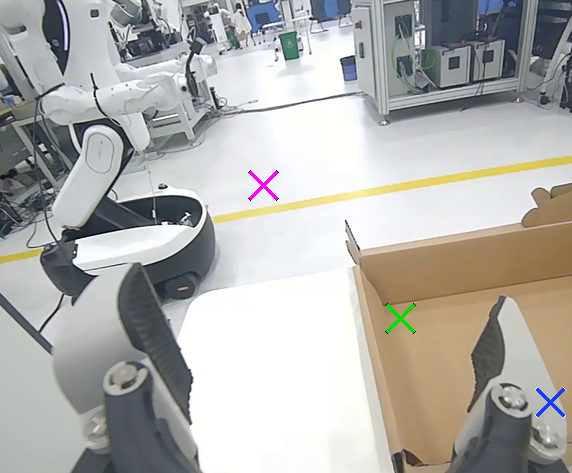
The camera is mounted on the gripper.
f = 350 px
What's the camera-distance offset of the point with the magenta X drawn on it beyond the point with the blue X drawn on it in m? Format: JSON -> {"result_m": 2.452}
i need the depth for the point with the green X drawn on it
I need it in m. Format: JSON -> {"result_m": 0.379}
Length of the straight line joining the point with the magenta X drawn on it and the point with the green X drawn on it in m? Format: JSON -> {"result_m": 2.211}
